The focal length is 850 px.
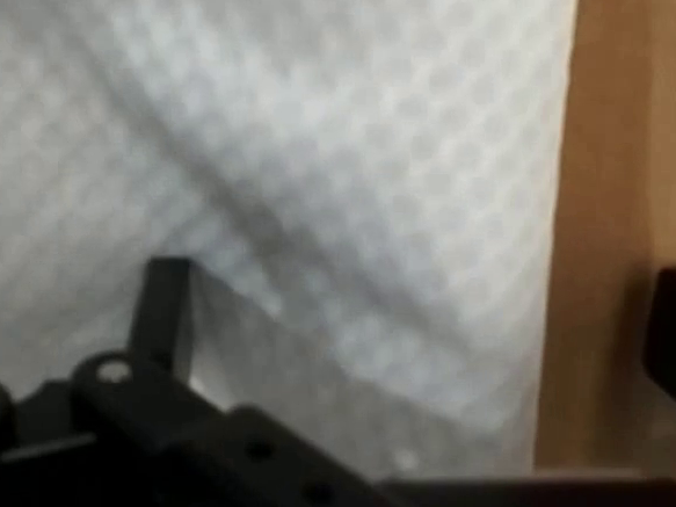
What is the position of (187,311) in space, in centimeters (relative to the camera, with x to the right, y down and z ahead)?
(-2.6, 1.0, 14.6)

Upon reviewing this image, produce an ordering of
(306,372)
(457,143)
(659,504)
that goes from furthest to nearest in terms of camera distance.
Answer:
1. (306,372)
2. (457,143)
3. (659,504)

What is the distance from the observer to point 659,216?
0.16m

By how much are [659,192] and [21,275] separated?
12.0cm

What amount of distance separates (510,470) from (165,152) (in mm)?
85

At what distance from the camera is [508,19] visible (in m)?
0.13

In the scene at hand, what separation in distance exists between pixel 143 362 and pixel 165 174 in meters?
0.04

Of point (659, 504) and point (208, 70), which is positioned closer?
point (659, 504)

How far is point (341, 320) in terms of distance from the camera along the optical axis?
0.15 m

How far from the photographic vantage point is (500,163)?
135mm

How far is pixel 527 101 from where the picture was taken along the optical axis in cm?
13.2

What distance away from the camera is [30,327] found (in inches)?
6.48

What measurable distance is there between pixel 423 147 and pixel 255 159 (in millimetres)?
27

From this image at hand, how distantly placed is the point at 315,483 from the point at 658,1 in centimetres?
10.7

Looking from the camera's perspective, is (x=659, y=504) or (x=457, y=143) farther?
(x=457, y=143)

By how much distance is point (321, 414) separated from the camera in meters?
0.16

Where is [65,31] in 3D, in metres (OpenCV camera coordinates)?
(-0.045, -0.037, 0.136)

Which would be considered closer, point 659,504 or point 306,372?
point 659,504

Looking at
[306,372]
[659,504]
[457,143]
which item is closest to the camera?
[659,504]

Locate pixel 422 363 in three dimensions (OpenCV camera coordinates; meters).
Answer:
(0.014, 0.019, 0.149)

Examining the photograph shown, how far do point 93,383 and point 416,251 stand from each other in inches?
2.21

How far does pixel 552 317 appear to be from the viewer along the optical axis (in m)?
0.18

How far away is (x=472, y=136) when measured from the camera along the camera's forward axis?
13.3 centimetres
